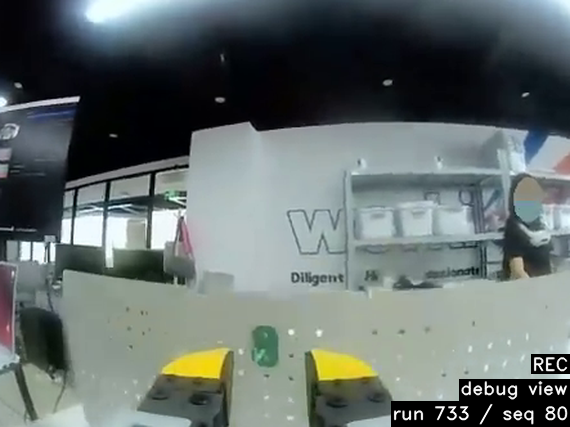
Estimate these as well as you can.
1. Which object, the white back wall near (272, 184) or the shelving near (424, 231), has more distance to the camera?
the white back wall
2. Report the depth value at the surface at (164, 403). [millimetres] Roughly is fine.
58 mm
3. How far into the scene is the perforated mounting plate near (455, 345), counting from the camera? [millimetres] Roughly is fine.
202 mm
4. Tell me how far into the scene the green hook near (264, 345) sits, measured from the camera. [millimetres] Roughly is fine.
241 mm
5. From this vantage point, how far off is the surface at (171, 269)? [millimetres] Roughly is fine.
2598 mm
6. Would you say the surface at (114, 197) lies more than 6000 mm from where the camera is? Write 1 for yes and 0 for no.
0
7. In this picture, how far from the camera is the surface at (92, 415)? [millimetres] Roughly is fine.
276 mm
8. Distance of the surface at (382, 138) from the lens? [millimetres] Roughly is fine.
2726 mm
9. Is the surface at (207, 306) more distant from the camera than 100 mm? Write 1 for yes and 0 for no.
1
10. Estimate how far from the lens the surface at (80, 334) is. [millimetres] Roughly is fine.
296 mm
